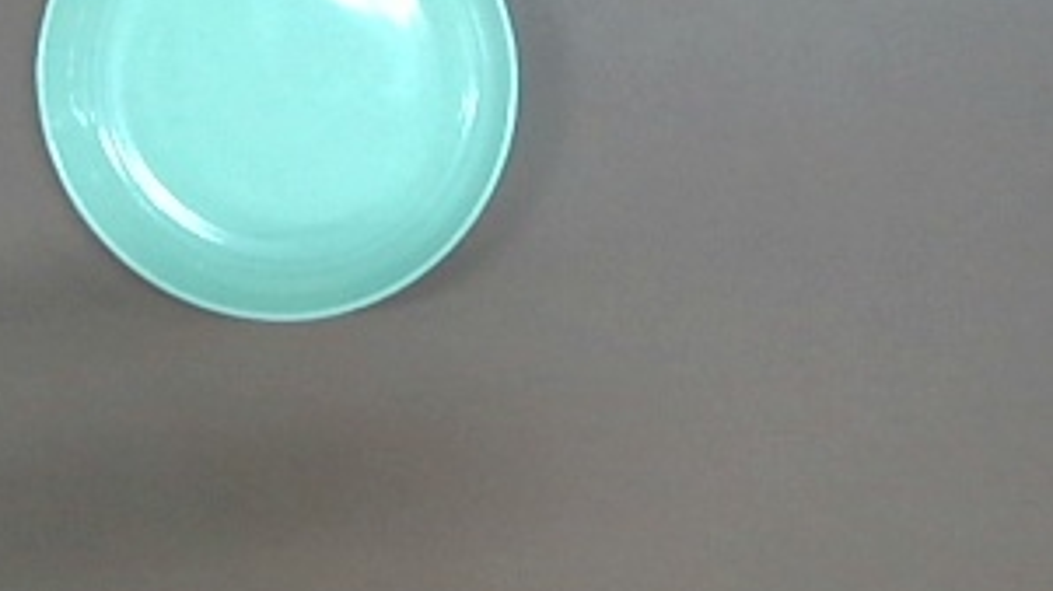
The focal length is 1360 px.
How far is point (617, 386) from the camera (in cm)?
60.5
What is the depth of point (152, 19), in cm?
57.4
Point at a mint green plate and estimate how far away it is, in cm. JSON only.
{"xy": [274, 50], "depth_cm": 57.8}
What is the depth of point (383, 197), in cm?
58.7
